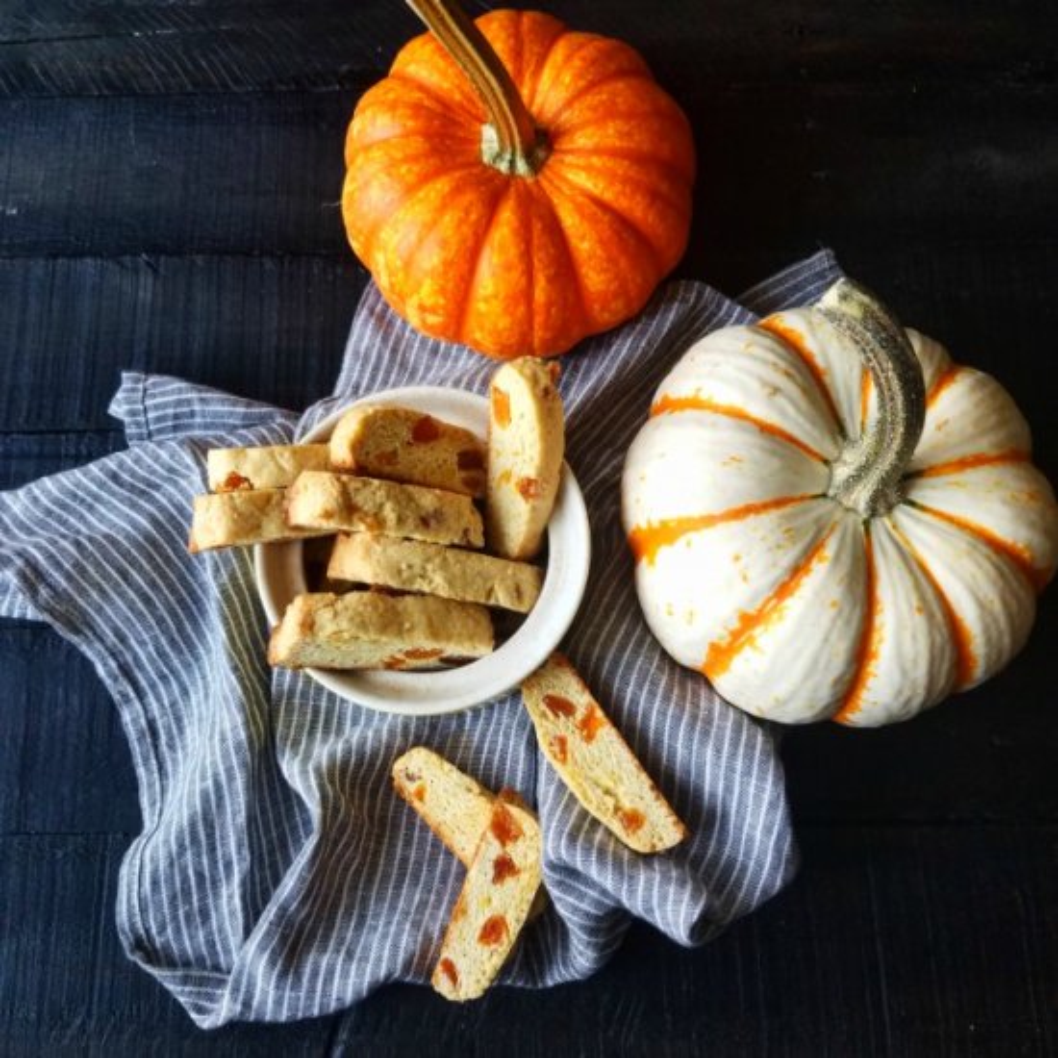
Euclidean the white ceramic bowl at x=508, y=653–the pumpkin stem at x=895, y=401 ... 19.8 centimetres
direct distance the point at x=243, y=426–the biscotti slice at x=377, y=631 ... 18.5 centimetres
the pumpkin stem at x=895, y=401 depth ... 70.3 centimetres
